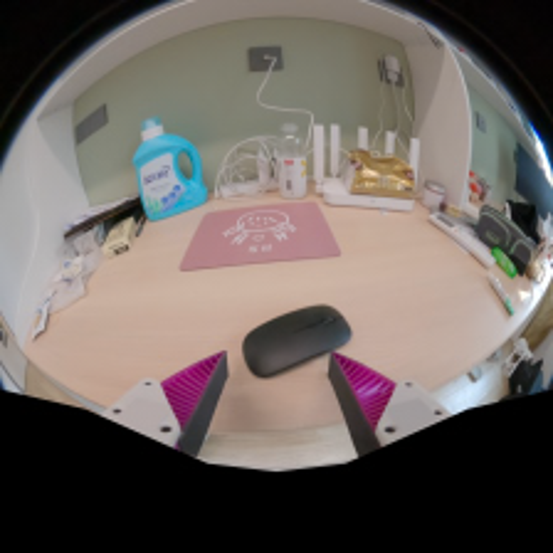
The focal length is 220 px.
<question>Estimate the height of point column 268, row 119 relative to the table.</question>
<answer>0.197 m</answer>
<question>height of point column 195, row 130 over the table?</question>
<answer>0.203 m</answer>
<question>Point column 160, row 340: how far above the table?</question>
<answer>0.000 m</answer>
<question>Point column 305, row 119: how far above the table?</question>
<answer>0.192 m</answer>
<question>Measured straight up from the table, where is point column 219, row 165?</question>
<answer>0.082 m</answer>
